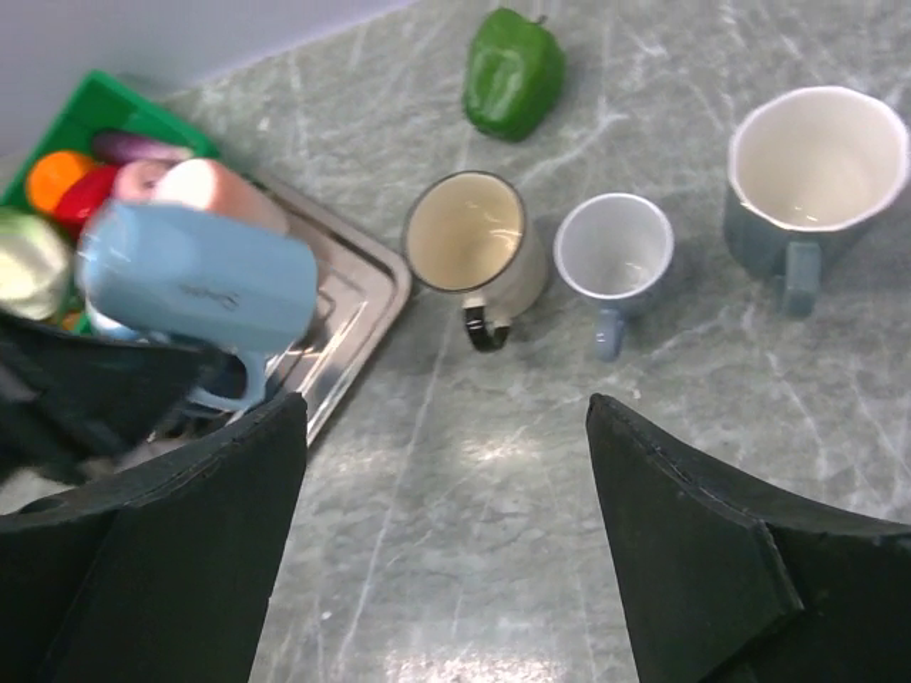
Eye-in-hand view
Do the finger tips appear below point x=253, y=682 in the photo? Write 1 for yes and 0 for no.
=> 0.
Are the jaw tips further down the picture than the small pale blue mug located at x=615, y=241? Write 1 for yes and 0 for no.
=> 1.
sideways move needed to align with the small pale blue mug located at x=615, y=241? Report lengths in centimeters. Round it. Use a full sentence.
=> The sideways correction needed to align the end effector with the small pale blue mug located at x=615, y=241 is 11 cm to the right.
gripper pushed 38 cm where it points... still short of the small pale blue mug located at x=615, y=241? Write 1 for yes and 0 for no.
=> 0
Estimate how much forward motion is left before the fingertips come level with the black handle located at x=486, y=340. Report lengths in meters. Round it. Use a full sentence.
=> Looking down the gripper's axis, the fingertips are behind the black handle located at x=486, y=340 by 0.16 m.
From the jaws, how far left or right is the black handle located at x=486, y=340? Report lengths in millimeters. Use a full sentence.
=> The left-right offset of the black handle located at x=486, y=340 with respect to the end effector is 17 mm to the right.
